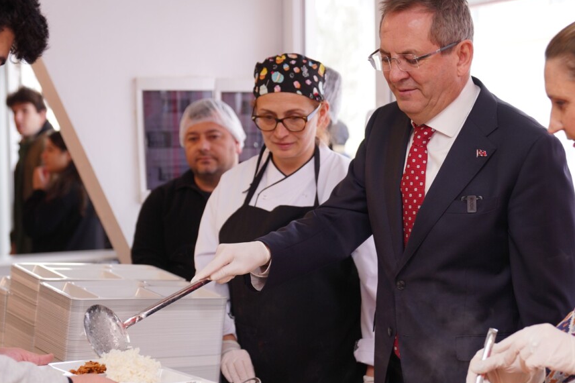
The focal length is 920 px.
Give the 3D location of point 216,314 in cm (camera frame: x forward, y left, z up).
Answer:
(251, 19, -34)

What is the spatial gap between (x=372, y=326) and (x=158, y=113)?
1919 mm

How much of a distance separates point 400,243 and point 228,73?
7.61ft

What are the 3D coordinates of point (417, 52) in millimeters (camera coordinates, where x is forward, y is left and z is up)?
(2296, -323, 344)

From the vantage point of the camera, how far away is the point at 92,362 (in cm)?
215

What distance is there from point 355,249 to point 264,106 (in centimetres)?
54

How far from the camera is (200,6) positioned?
4378 mm

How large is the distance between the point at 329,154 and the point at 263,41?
1.72 m

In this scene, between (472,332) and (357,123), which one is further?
(357,123)

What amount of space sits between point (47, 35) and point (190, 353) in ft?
3.57

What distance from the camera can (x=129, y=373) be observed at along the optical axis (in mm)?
2017

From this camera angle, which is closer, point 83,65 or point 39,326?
point 39,326

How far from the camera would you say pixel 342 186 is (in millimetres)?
2562

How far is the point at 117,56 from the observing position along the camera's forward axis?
13.9ft

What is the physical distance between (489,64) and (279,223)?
1193mm

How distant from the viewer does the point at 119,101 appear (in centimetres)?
425

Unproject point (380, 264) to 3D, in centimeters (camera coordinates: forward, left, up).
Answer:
(237, -24, -19)

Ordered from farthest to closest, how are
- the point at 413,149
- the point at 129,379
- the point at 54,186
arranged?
the point at 54,186 → the point at 413,149 → the point at 129,379

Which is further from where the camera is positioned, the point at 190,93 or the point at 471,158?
the point at 190,93

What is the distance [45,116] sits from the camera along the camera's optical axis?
6961 millimetres

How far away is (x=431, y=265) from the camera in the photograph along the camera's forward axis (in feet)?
7.28

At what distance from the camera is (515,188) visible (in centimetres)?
219

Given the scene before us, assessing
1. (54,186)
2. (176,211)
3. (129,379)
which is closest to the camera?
(129,379)
